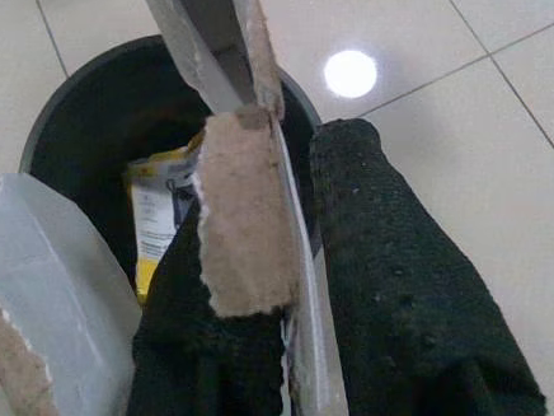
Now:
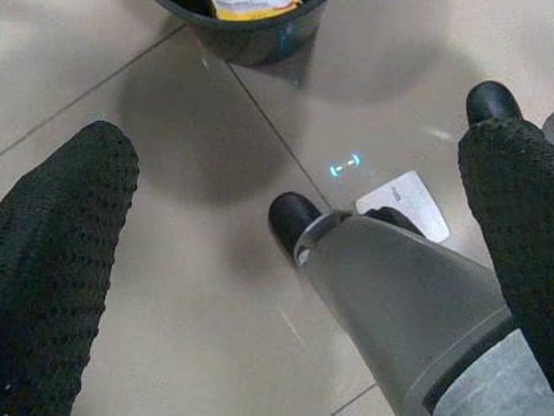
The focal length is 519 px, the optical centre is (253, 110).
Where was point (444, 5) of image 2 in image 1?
hidden
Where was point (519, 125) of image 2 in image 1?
on the gripper
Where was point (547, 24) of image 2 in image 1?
[525, 311]
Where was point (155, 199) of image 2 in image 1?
out of view
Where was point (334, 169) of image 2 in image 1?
out of view
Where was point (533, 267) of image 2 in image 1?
on the gripper
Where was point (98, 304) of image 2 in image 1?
on the gripper
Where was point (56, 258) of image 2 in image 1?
on the gripper
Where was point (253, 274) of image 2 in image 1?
out of view
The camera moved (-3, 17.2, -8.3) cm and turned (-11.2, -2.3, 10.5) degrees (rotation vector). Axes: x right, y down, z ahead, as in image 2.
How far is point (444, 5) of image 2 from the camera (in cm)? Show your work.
Match in image 1: hidden, so can't triangulate
Depth by eye ~ 72.0 cm
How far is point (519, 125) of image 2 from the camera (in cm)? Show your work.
Match in image 1: it moves with the camera, so can't triangulate
Depth by eye ~ 9.1 cm
